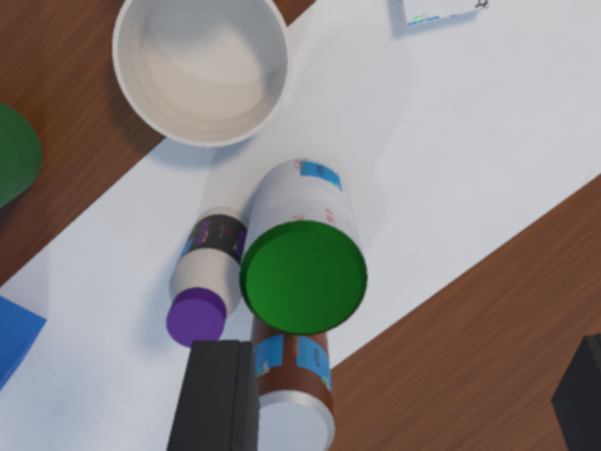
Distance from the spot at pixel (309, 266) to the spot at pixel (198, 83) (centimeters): 15.6 centimetres
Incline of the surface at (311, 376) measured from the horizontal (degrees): 90 degrees
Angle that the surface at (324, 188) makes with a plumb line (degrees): 0 degrees
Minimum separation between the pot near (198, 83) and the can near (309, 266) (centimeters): 3.2 centimetres
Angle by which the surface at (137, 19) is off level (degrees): 80 degrees
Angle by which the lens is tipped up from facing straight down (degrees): 22 degrees
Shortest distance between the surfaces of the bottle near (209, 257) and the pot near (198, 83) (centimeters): 5.3 centimetres
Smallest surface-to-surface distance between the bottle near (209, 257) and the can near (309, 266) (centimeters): 0.7 centimetres
